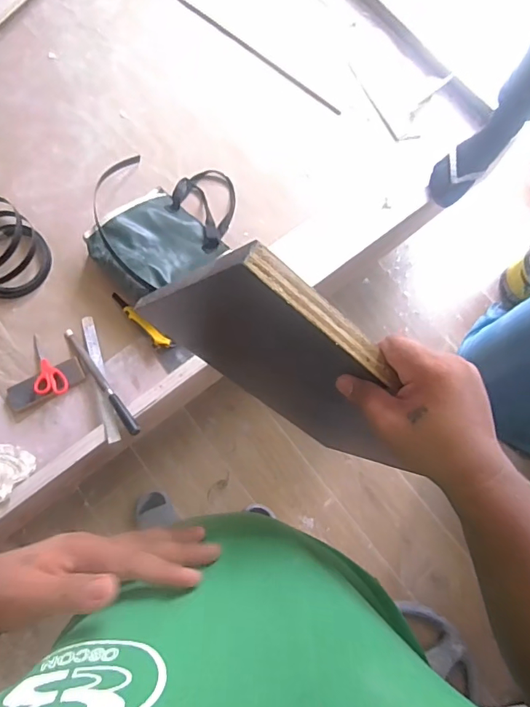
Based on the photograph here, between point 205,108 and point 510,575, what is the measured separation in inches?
50.09

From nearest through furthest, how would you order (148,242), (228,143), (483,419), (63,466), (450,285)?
(483,419), (63,466), (148,242), (228,143), (450,285)

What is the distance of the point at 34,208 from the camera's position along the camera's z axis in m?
1.16

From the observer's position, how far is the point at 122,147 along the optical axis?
4.061 feet

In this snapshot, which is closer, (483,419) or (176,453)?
(483,419)

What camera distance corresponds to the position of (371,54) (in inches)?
52.19

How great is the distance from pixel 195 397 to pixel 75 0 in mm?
1115

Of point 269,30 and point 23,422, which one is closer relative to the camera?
point 23,422

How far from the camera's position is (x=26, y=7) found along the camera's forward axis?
131.5cm

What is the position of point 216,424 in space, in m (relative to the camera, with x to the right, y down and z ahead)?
(-0.148, 0.217, 1.354)

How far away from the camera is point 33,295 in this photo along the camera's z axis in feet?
3.64

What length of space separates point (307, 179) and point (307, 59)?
33.6 centimetres

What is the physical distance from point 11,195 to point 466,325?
132.6cm

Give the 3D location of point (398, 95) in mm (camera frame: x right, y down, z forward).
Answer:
(337, -654, 1307)

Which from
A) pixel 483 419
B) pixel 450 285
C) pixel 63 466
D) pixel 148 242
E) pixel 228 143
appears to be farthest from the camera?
pixel 450 285

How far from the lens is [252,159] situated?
1246 millimetres

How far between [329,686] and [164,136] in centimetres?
129.0

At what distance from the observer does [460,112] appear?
4.159 ft

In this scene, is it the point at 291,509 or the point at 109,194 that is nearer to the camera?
the point at 109,194

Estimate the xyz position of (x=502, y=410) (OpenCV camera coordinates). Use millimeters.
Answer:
(643, 165, 1297)

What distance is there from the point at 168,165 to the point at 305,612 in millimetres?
1168

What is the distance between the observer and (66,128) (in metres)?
1.24

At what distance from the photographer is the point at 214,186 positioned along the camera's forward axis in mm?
1211
